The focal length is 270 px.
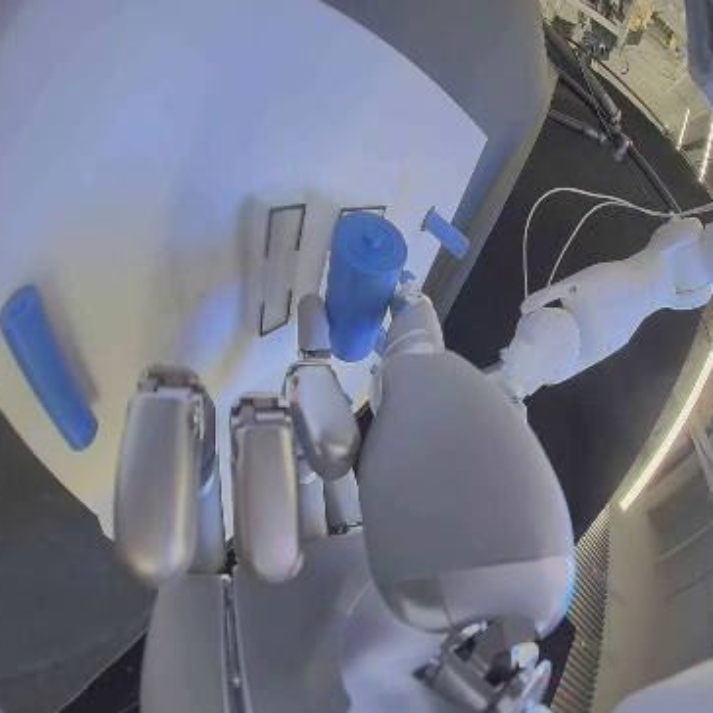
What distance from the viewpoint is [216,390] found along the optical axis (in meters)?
0.137

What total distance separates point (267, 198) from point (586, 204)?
72.7 centimetres

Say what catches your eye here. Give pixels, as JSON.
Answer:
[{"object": "blue bar", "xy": [47, 367]}]

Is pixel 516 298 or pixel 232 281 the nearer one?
pixel 232 281

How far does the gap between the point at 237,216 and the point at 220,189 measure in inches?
0.51

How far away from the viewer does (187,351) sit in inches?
4.19

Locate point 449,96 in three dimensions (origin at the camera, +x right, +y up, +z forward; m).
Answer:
(0.065, 0.153, 0.152)

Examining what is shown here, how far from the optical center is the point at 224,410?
0.497ft

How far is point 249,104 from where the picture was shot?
72 millimetres

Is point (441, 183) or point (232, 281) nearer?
point (232, 281)

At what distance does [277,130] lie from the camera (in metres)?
0.085

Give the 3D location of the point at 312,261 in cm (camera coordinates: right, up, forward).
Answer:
(-2.5, 4.2, 14.3)

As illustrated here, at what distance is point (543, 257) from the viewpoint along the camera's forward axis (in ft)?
1.777

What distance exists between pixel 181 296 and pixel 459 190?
0.920ft

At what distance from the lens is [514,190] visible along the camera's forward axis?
0.539 metres

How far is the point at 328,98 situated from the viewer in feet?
0.304

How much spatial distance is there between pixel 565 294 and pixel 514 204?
34.0 centimetres

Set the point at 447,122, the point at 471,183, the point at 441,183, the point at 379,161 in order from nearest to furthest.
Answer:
the point at 379,161 < the point at 447,122 < the point at 441,183 < the point at 471,183
